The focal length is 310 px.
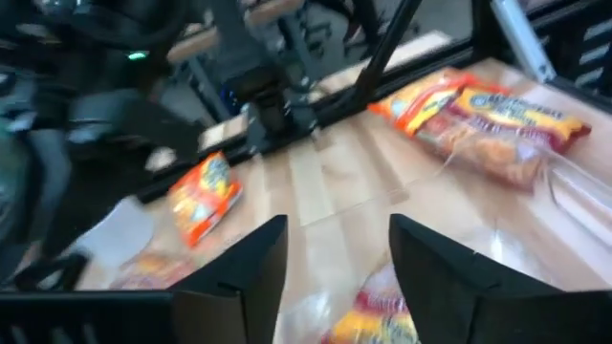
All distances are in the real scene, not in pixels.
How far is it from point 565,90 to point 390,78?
9.77 inches

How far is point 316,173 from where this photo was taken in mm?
456

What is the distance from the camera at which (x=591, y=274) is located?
23.7cm

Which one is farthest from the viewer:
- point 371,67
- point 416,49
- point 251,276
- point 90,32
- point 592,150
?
point 416,49

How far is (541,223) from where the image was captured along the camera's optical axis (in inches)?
11.07

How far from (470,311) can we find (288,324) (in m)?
0.267

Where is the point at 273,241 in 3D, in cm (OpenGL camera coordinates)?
(-1.0, -1.8, -8.2)

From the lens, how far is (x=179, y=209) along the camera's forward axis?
45.1 centimetres

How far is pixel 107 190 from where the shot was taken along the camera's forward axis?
0.175 m

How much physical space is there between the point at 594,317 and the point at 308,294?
29.6cm

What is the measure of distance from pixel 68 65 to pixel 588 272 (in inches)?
15.07

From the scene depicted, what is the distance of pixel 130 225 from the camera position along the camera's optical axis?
465 millimetres

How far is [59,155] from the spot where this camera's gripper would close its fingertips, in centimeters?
14.1

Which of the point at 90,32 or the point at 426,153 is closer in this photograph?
the point at 90,32

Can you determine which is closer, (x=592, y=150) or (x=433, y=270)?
(x=433, y=270)

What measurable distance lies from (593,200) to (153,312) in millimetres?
371

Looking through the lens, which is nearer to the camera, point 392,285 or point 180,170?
point 392,285

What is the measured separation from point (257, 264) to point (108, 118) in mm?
113

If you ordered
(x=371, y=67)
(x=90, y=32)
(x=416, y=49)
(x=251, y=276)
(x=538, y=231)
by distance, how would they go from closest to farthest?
(x=251, y=276), (x=90, y=32), (x=538, y=231), (x=371, y=67), (x=416, y=49)

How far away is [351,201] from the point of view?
38.9cm

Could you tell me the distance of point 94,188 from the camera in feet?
0.549

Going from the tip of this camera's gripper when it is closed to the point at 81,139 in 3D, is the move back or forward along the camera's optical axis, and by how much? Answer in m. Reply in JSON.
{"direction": "forward", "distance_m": 0.032}

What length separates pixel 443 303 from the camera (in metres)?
0.071

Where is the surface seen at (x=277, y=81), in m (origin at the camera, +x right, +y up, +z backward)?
(-0.046, 0.136, -0.455)

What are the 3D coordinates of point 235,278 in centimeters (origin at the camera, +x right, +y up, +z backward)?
(-1.5, -2.1, -6.3)

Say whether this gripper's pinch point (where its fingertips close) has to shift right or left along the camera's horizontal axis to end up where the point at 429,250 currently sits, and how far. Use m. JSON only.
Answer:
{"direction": "right", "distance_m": 0.020}

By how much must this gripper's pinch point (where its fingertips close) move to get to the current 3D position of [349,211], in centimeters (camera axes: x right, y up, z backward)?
(3.9, -2.7, -26.8)
